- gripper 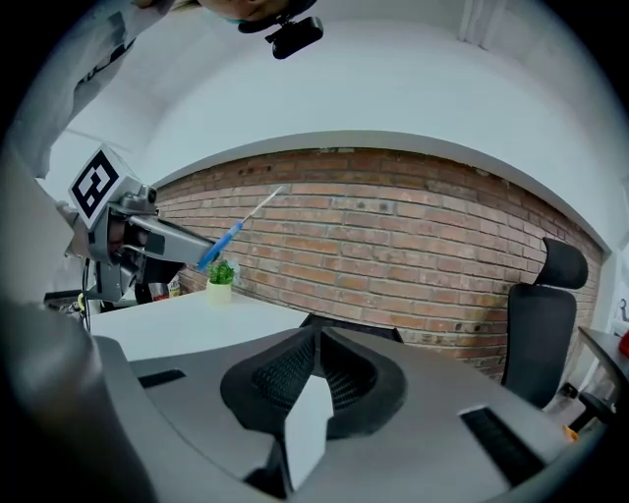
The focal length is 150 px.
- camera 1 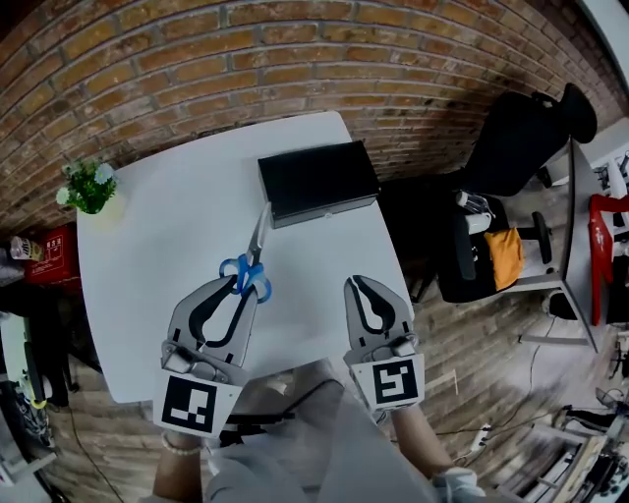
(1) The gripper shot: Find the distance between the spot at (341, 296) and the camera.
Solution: 56.3 cm
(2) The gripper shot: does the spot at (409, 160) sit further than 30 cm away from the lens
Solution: yes
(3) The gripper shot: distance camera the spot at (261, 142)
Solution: 53.6 cm
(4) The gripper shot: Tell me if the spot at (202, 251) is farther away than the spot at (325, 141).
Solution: no
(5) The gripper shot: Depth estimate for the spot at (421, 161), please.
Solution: 48.7 cm
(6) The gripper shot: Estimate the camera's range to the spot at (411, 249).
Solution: 49.8 cm
